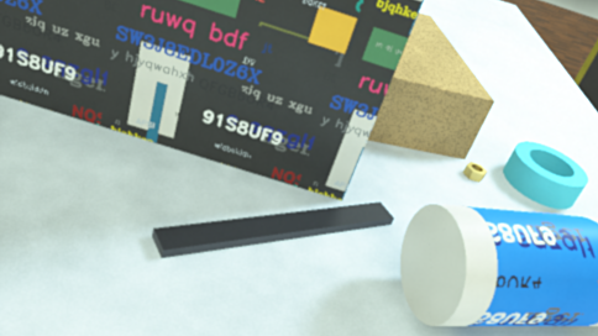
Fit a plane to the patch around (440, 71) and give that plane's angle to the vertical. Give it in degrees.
Roughly 90 degrees.

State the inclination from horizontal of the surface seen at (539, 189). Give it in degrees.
Roughly 90 degrees.

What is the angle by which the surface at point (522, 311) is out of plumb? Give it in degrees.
Roughly 2 degrees.

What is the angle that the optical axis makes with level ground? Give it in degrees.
Roughly 32 degrees.

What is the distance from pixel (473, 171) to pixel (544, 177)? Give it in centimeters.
Roughly 4 centimeters.

